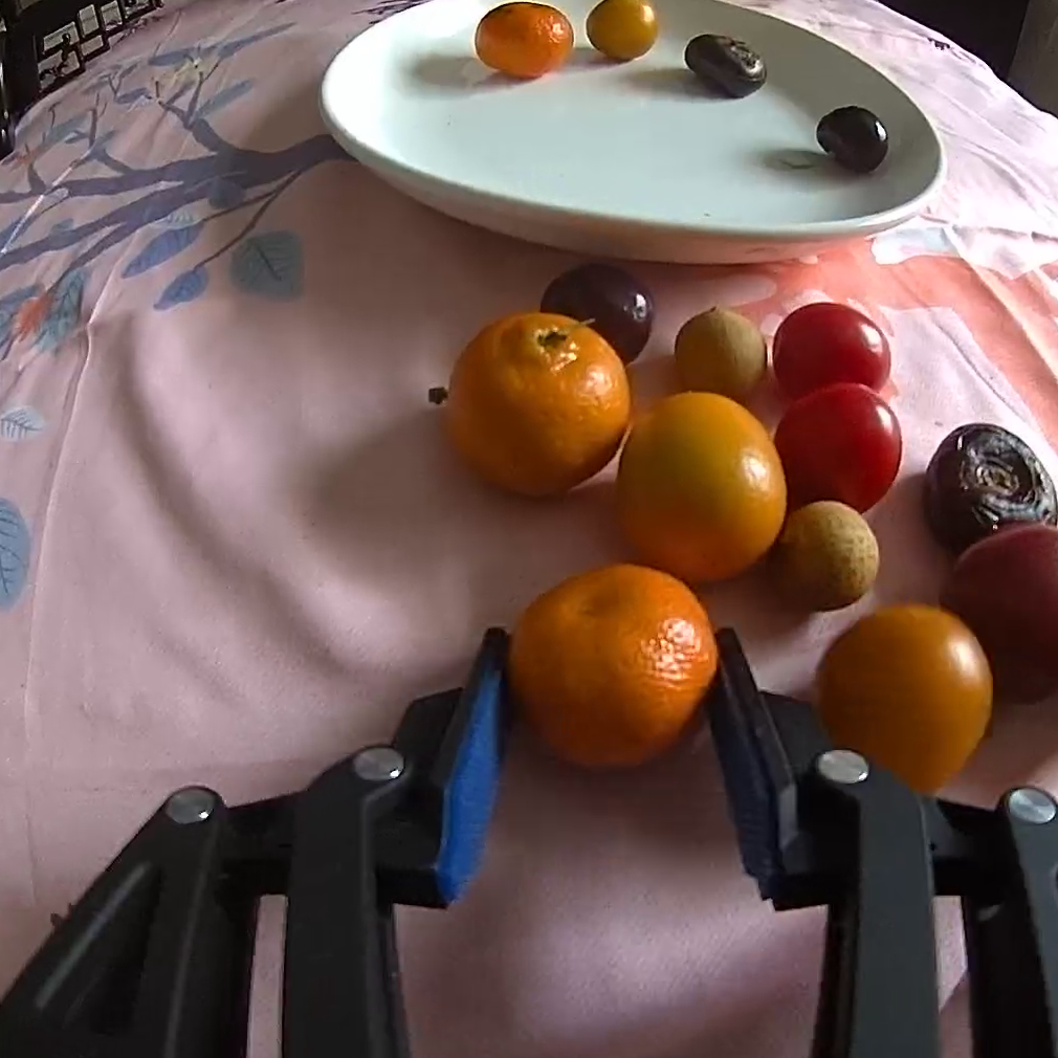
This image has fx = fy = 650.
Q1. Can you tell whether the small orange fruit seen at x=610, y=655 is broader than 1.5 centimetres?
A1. Yes.

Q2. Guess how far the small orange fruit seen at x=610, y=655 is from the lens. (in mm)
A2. About 100 millimetres.

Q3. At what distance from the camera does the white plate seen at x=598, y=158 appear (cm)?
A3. About 22.0 centimetres.

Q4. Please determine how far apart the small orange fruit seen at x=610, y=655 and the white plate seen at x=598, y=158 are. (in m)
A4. About 0.190 metres.

